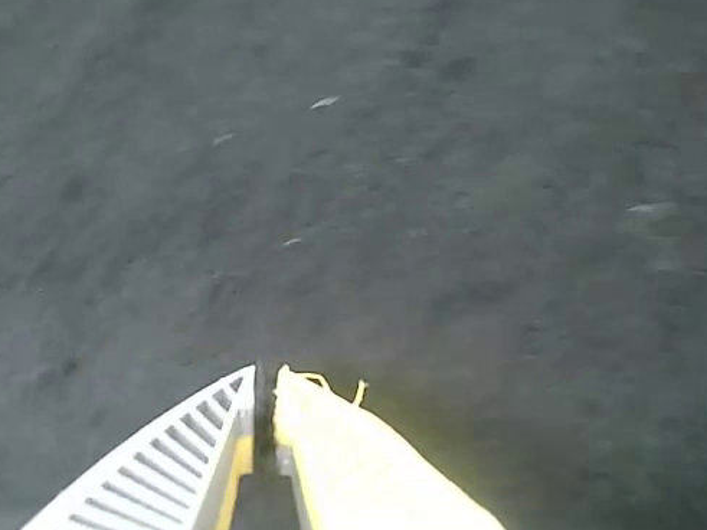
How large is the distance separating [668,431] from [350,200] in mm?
79

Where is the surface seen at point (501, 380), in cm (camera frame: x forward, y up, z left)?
(13.9, -2.4, -3.0)

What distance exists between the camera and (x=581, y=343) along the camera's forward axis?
13.9cm

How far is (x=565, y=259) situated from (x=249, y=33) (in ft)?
0.285

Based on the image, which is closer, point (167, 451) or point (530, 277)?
point (167, 451)

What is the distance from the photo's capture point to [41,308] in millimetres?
148

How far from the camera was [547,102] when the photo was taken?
5.68 inches

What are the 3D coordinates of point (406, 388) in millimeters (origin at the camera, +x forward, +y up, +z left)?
(141, -26, -11)

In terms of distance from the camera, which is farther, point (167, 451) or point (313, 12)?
point (313, 12)

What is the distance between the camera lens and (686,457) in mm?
136

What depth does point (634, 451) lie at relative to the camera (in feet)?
0.448

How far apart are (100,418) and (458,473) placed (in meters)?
0.079

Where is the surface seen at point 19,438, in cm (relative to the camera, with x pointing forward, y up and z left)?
(14.6, -4.0, 7.6)

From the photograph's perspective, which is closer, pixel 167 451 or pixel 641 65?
pixel 167 451

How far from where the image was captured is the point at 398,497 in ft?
0.304

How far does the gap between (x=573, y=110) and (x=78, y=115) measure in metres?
0.113

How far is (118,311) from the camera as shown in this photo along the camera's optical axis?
147 millimetres

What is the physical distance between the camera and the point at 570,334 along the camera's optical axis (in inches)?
5.49

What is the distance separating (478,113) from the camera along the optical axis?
0.477ft

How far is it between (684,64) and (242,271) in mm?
104
